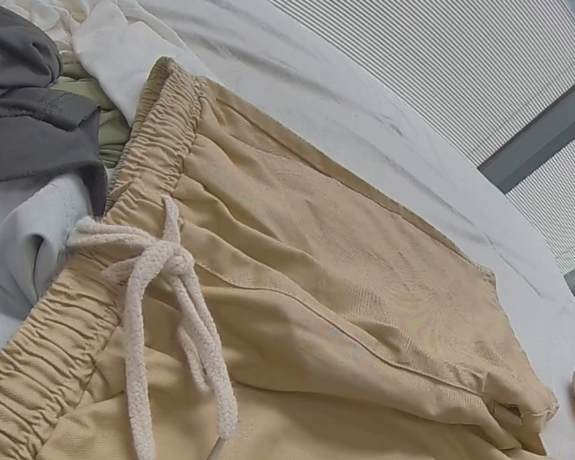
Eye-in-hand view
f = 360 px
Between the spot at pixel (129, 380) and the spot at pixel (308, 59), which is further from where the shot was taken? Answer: The spot at pixel (308, 59)
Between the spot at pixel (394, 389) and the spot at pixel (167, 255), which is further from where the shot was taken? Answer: The spot at pixel (394, 389)
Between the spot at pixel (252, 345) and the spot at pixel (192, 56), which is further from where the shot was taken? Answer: The spot at pixel (192, 56)
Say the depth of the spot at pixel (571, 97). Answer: Approximately 43.9 in
